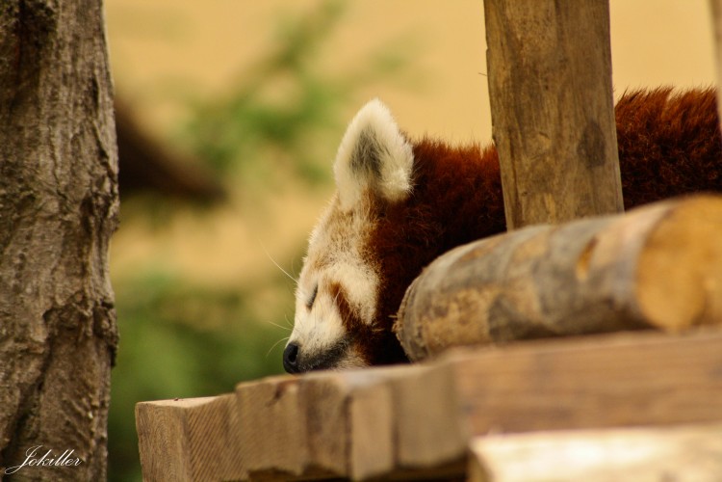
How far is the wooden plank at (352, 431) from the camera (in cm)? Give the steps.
Edges: (355, 371), (355, 480)
Actual size ≈ 5.8 cm
Size in pixels = 480 − 371 = 109 px
Focal length ≈ 8450 px
Distance = focal length × actual size ÷ size in pixels = 8450 × 5.8 ÷ 109 = 449.6 cm
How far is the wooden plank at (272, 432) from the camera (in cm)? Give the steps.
Edges: (272, 377), (272, 470)
Actual size ≈ 5.0 cm
Size in pixels = 470 − 377 = 93 px
Distance = focal length × actual size ÷ size in pixels = 8450 × 5.0 ÷ 93 = 454.3 cm
